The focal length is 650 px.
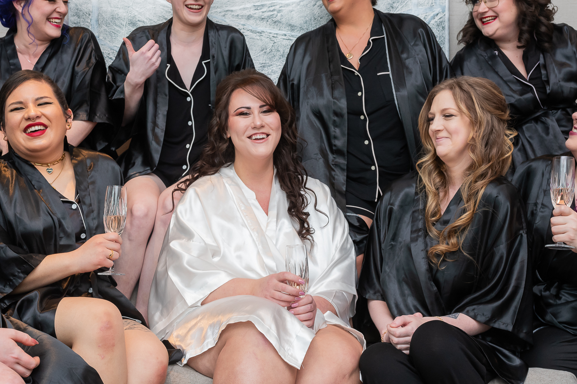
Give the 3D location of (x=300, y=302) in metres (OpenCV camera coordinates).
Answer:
(0.04, 0.36, 2.12)

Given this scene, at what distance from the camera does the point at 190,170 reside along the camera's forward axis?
3041 mm

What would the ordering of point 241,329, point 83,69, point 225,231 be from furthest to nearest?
point 83,69 > point 225,231 > point 241,329

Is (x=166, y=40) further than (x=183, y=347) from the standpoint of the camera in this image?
Yes

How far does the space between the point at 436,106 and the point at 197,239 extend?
1065 mm

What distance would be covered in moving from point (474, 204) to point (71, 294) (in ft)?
4.87

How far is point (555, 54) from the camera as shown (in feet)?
10.7

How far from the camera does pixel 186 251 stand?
242 cm

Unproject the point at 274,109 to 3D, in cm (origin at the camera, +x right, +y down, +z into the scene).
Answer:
(-6, -34, 266)

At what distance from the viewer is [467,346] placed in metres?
2.08

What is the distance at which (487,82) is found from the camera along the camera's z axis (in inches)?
102

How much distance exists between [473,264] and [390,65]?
1247mm

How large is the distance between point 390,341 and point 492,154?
81 cm

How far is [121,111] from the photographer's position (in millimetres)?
3189

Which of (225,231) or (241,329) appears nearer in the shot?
(241,329)

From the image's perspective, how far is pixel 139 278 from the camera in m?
2.83

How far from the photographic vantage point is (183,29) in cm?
327

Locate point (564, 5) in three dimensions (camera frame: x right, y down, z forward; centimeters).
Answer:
(156, -106, 372)

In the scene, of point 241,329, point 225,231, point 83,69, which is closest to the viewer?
point 241,329

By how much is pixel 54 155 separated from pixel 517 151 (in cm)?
215

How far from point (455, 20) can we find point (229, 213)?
1976 millimetres

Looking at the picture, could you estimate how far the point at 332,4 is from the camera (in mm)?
3281

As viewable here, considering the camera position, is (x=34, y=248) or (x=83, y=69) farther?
(x=83, y=69)
